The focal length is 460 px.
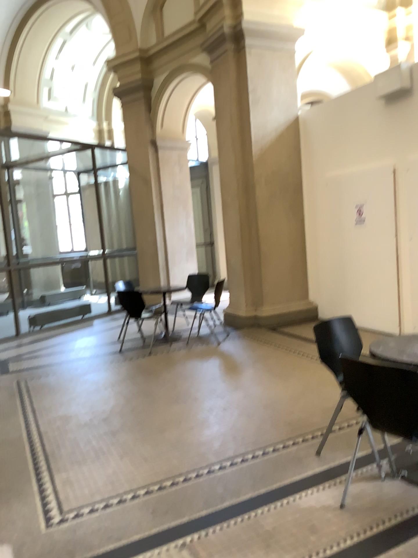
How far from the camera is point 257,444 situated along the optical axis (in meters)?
3.13

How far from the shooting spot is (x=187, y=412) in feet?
12.5

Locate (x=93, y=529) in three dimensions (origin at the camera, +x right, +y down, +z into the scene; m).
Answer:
(-0.60, 1.29, 2.37)

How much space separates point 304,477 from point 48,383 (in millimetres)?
3085

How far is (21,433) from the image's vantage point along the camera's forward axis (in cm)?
361

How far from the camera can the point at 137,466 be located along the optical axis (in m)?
2.97

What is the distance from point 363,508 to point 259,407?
1463 millimetres

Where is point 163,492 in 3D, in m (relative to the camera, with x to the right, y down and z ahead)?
(-0.27, 1.24, 2.66)

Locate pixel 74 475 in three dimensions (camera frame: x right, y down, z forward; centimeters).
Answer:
(-85, 124, 291)

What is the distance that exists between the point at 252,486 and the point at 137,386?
214 centimetres

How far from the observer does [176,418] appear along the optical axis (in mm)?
3684

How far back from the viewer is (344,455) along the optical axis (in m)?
2.86

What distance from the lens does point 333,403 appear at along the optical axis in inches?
148

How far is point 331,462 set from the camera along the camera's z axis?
280cm

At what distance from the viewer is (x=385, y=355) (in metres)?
2.56
